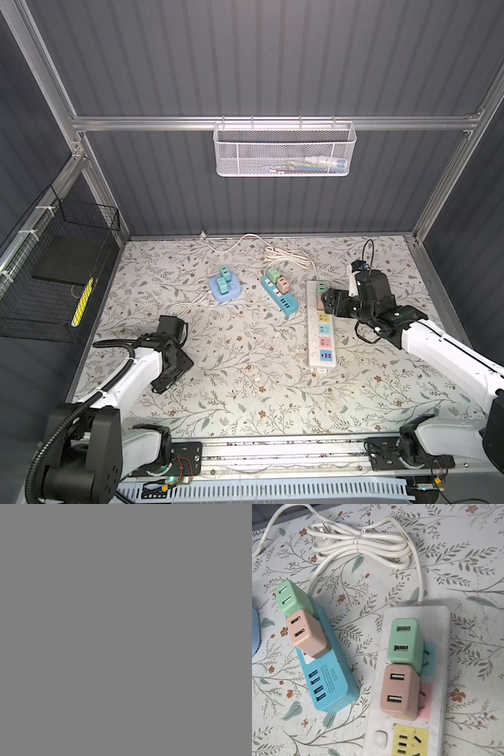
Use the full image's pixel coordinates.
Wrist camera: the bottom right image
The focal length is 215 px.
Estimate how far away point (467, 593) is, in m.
0.268
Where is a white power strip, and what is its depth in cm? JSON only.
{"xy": [438, 722], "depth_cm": 20.6}
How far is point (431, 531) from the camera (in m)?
0.314
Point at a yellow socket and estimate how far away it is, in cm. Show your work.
Position in the image: (409, 746)
Opposite edges: (392, 745), (427, 749)
Span in the image = √((427 - 392)² + (749 - 745)²) = 35 px
Physical span ≈ 3.4 cm
Depth = focal length · physical span / span in the image = 215 · 3.4 / 35 = 20.9 cm
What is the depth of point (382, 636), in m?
0.253
